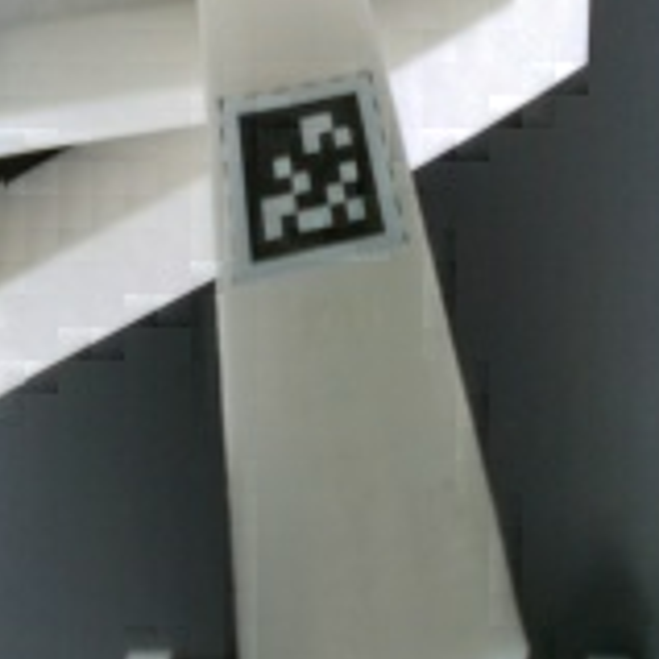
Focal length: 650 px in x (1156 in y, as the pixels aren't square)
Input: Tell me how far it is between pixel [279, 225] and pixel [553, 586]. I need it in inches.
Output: approx. 11.6 inches
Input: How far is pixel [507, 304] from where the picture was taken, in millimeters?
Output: approx. 262 millimeters
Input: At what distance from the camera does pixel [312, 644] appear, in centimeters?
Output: approx. 7.2 centimeters
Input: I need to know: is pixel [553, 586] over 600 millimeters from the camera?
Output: nope
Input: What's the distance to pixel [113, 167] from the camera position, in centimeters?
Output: approx. 19.1 centimeters
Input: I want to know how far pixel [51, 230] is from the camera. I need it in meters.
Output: approx. 0.189 meters
